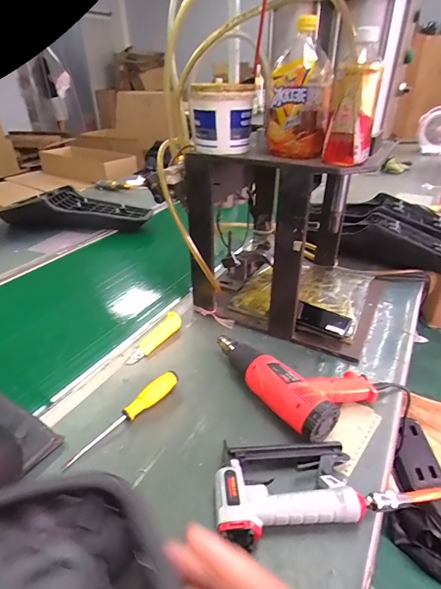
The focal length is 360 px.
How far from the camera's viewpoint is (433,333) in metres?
2.029

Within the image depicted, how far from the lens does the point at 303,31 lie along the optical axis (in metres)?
0.555

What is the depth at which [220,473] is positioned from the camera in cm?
48.4

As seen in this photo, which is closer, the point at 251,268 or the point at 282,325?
the point at 282,325

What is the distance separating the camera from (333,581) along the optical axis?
0.414 m

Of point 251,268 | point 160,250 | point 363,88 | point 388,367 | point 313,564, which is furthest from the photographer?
point 160,250

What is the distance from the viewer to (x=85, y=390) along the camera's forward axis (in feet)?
2.226

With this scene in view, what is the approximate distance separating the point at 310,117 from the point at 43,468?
68.5 centimetres

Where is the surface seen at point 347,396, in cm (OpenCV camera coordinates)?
(22.1, 17.8, 62.6)

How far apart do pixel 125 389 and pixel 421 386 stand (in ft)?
5.447

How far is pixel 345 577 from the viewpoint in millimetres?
419

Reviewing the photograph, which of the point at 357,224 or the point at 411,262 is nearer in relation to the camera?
the point at 411,262

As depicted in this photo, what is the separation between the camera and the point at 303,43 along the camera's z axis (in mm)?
567

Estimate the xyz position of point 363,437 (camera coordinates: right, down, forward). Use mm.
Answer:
(235, 235, 589)

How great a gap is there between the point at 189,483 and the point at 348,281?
0.680 meters

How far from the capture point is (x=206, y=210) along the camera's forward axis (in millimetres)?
739

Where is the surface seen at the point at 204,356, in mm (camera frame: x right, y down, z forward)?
(-34, 131, 753)

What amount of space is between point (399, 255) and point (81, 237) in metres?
1.066

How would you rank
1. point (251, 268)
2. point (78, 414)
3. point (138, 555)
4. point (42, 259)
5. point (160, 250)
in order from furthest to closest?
point (160, 250) > point (42, 259) > point (251, 268) > point (78, 414) > point (138, 555)

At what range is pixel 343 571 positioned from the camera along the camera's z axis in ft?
1.392

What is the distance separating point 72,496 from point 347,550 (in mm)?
388

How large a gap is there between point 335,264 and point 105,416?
755mm
